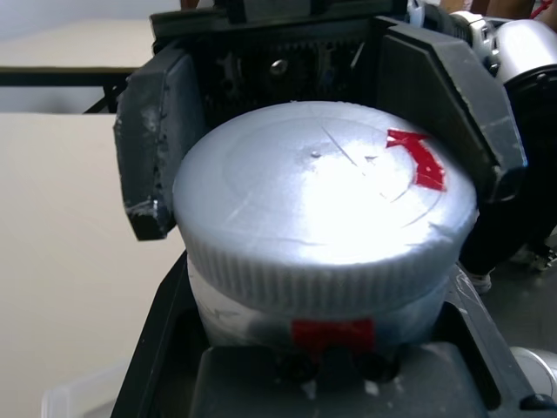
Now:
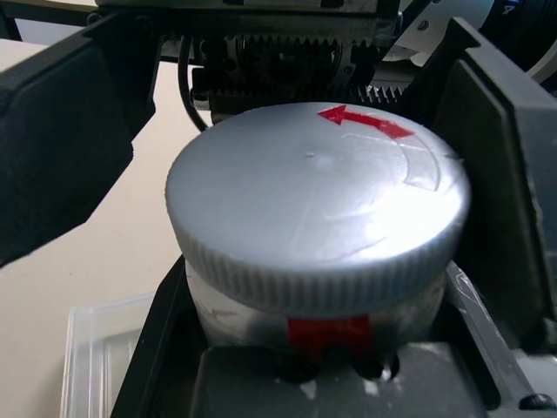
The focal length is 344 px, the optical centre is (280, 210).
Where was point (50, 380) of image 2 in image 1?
out of view
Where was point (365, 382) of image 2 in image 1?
on the gripper
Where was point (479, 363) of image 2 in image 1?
on the gripper
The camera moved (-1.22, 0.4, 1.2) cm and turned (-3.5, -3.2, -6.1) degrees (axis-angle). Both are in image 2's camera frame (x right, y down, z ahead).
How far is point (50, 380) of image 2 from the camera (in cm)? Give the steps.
In image 1: out of view, so can't triangulate
Depth ≈ 19.5 cm
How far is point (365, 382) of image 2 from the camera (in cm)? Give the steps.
In image 1: it moves with the camera, so can't triangulate
Depth ≈ 5.7 cm
